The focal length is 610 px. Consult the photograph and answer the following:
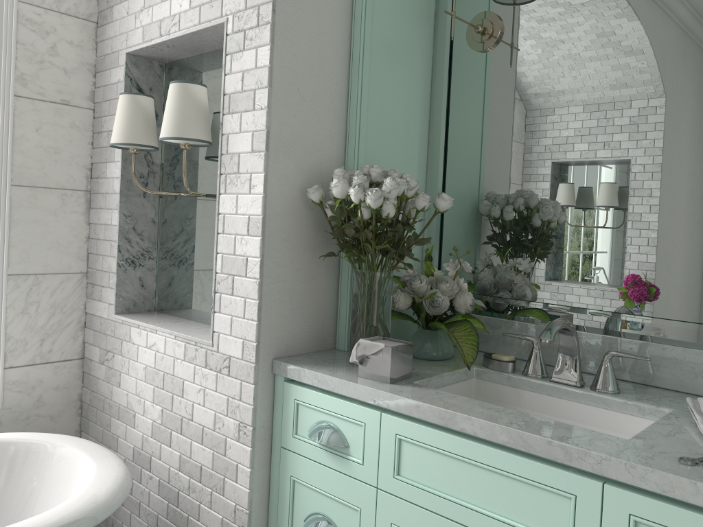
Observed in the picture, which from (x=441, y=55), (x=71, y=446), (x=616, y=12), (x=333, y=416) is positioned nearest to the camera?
(x=333, y=416)

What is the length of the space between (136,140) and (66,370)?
3.66 feet

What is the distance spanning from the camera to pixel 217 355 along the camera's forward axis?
6.73 ft

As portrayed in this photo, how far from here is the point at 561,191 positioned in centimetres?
208

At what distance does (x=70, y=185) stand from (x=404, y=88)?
151cm

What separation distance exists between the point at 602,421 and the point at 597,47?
1.19 metres

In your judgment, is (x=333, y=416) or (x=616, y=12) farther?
(x=616, y=12)

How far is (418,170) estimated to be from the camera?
7.87ft

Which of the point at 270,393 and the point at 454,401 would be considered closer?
the point at 454,401

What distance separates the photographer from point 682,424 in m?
1.49

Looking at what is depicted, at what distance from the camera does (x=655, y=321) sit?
1.85m

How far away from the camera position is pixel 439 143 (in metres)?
2.40

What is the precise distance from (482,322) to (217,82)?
4.53ft

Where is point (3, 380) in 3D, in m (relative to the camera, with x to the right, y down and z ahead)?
(-1.43, 0.59, 2.50)

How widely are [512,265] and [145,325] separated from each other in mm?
1415

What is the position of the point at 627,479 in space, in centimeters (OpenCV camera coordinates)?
(56, 49, 122)

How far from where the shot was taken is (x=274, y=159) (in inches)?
76.0

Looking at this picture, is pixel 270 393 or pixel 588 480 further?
pixel 270 393

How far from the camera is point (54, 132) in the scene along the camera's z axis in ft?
8.51

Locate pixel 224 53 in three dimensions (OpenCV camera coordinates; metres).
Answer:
(-0.43, -0.62, 2.05)

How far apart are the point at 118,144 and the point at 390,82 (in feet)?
3.45

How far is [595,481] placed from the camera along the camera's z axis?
1.27m

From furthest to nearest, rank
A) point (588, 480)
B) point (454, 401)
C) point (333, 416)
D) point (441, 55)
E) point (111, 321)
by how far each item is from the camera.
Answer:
point (111, 321), point (441, 55), point (333, 416), point (454, 401), point (588, 480)
